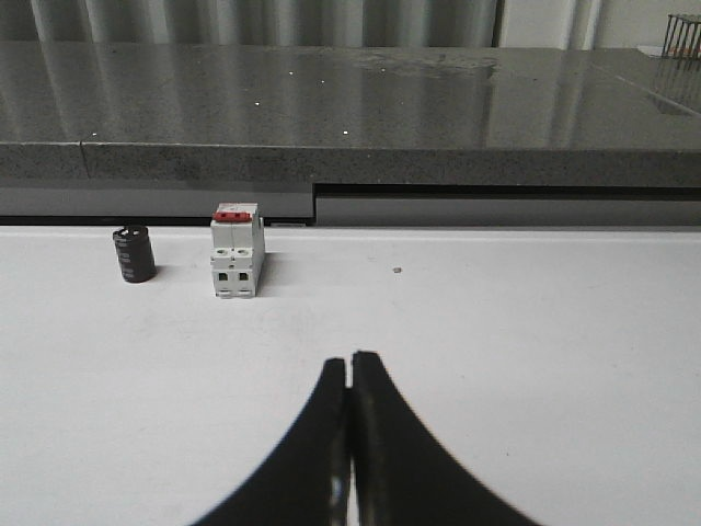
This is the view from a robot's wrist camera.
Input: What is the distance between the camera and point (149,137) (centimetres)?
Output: Approximately 55.9 cm.
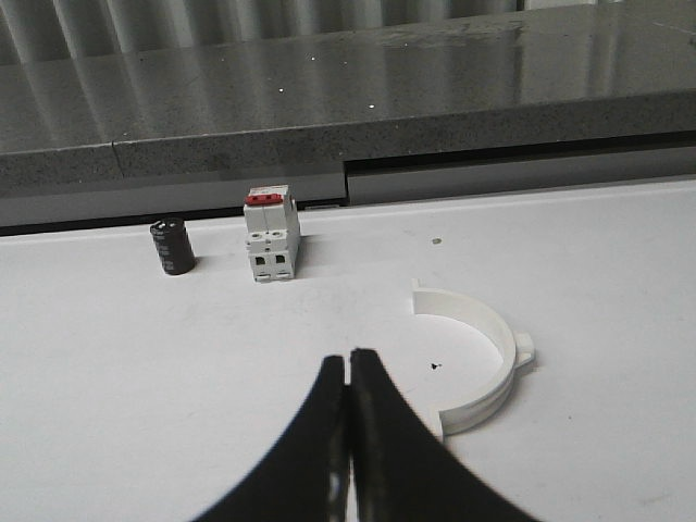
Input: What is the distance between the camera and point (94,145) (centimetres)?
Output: Approximately 54.9 cm.
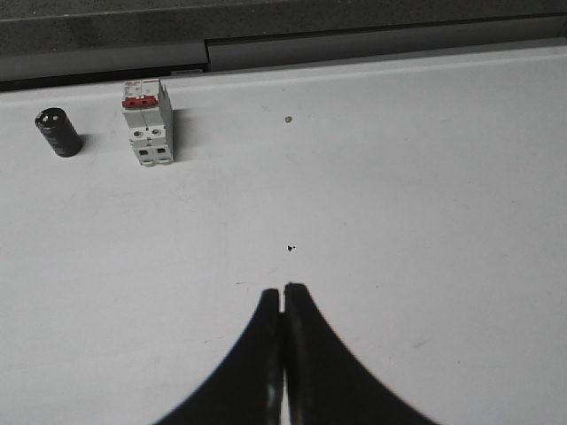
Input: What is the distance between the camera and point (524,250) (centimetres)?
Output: Approximately 41.0 cm.
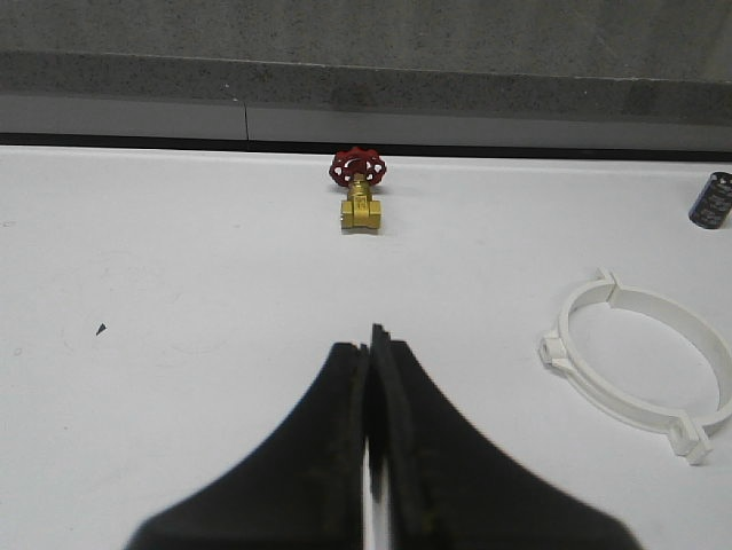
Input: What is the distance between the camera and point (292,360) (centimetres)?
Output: Approximately 39.2 cm.
